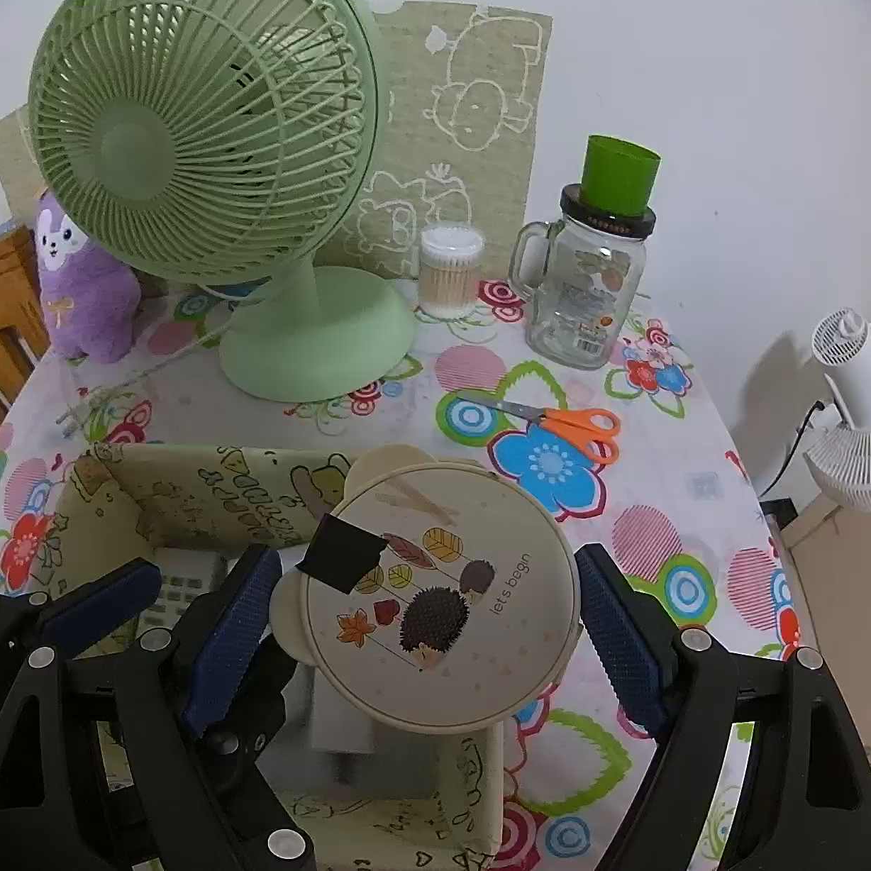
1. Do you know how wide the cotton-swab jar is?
The cotton-swab jar: about 5.3 cm.
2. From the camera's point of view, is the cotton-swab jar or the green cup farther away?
It would be the cotton-swab jar.
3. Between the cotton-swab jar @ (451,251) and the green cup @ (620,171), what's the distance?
Roughly 15.4 cm in a straight line.
